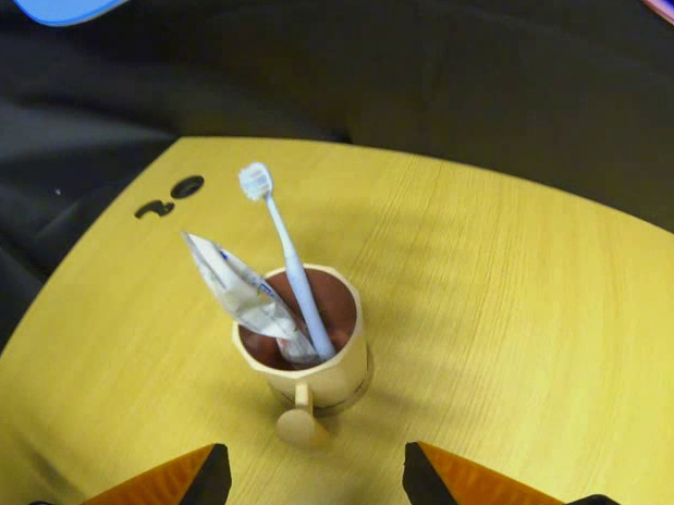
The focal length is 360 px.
Relative to the camera, the point at 427,58 sits at a depth of 26.2 cm.
Given the point at 49,128 and the point at 63,87, the farther one from the lens is the point at 49,128.
Along the camera's viewing axis, the point at 254,409 is 26.6 cm out.
